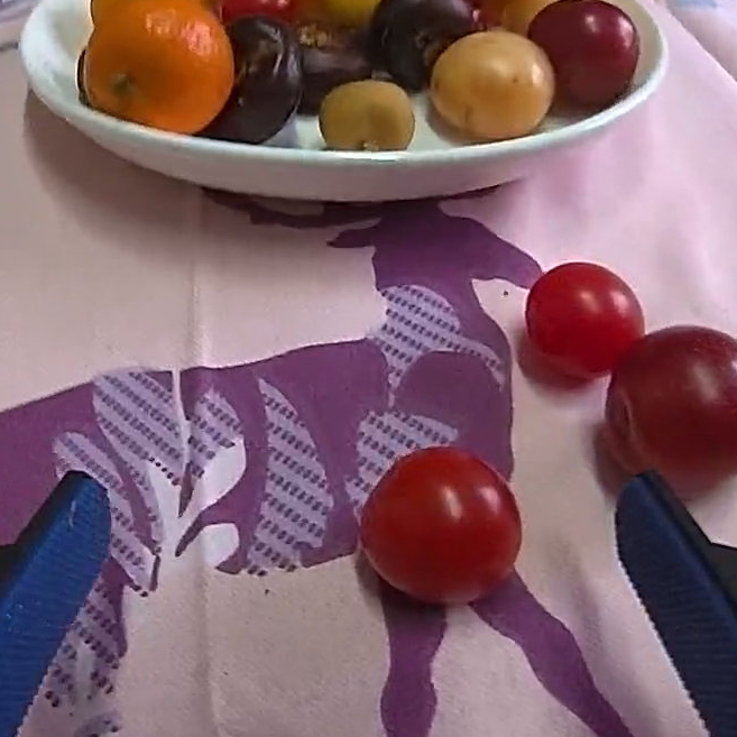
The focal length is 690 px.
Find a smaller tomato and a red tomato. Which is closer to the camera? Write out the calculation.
Smaller tomato: at (582, 318), depth ≈ 15.8 cm
Red tomato: at (442, 525), depth ≈ 11.7 cm
Comparison: 11.7 < 15.8
Closer: red tomato
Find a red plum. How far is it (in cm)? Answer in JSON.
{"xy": [691, 405], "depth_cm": 12.7}
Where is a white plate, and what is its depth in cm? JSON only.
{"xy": [641, 85], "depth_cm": 20.5}
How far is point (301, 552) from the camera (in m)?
0.137
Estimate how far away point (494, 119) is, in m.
0.215
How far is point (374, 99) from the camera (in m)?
0.199
